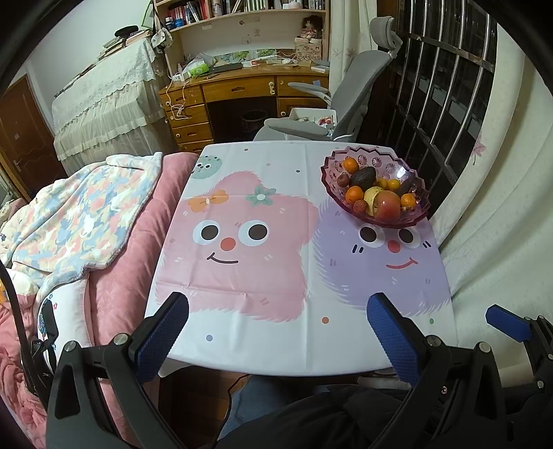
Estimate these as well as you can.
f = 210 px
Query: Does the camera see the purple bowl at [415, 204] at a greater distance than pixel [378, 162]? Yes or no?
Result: No
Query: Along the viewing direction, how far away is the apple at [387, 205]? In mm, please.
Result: 363mm
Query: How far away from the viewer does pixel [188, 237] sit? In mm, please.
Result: 472mm
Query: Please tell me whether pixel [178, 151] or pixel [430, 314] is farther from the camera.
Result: Pixel [178, 151]
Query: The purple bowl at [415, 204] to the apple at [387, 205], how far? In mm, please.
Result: 117mm
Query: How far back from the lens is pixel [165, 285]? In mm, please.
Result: 407mm
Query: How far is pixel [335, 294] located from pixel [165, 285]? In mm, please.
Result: 351mm
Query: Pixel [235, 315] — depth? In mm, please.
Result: 370mm
